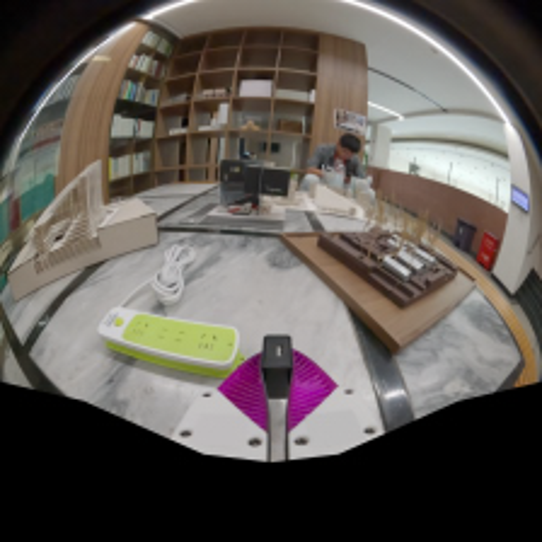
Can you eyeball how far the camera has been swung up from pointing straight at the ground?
60 degrees
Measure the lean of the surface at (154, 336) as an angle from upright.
89 degrees
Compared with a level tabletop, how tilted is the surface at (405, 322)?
0 degrees
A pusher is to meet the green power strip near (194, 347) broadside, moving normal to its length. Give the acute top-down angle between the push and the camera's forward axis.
1 degree
